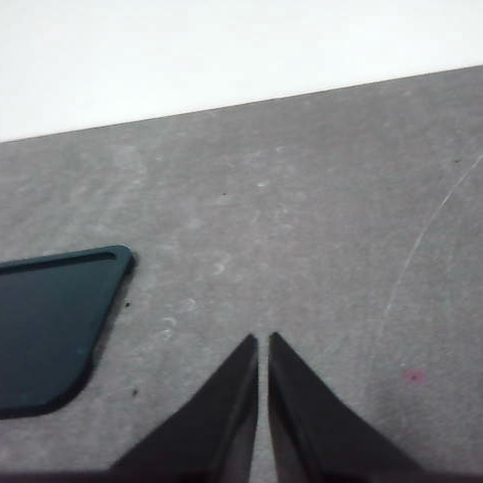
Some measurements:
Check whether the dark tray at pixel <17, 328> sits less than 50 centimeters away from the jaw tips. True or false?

True

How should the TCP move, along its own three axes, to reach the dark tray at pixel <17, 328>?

Left by 17.6 centimeters; down by 10.7 centimeters; forward by 18.0 centimeters

